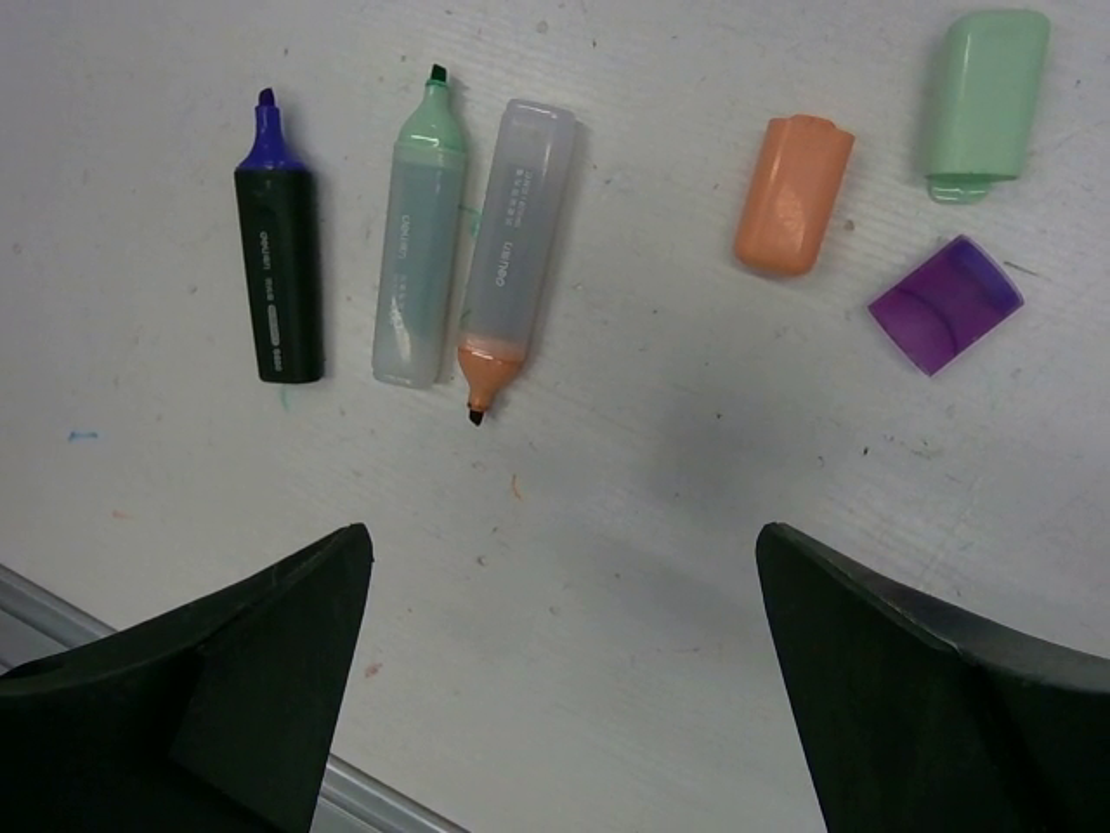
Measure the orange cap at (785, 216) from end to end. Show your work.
True size ~ 4.2 cm
Endpoints: (769, 271), (815, 117)
Apparent size = sqrt((815 - 769)**2 + (271 - 117)**2) = 161 px
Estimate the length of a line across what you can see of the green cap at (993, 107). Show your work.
True size ~ 2.3 cm
Endpoints: (935, 97), (1032, 115)
Apparent size = sqrt((1032 - 935)**2 + (115 - 97)**2) = 99 px
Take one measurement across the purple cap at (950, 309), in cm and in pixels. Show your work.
True size ~ 2.6 cm
Endpoints: (917, 267), (975, 341)
Apparent size = sqrt((975 - 917)**2 + (341 - 267)**2) = 94 px
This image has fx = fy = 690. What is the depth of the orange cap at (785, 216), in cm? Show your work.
Depth = focal length * true size / apparent size = 690 * 4.2 / 161 = 18.0 cm
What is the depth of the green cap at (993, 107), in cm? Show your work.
Depth = focal length * true size / apparent size = 690 * 2.3 / 99 = 16.0 cm
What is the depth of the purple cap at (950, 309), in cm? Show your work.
Depth = focal length * true size / apparent size = 690 * 2.6 / 94 = 19.1 cm
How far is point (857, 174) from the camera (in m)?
0.196
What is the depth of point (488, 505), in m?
0.246
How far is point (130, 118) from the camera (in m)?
0.251
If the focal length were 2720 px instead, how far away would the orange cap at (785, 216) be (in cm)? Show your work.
Depth = focal length * true size / apparent size = 2720 * 4.2 / 161 = 71.0 cm
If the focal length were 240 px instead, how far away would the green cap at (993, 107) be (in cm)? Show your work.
Depth = focal length * true size / apparent size = 240 * 2.3 / 99 = 5.6 cm
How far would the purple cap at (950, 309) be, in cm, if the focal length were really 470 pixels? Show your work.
Depth = focal length * true size / apparent size = 470 * 2.6 / 94 = 13.0 cm
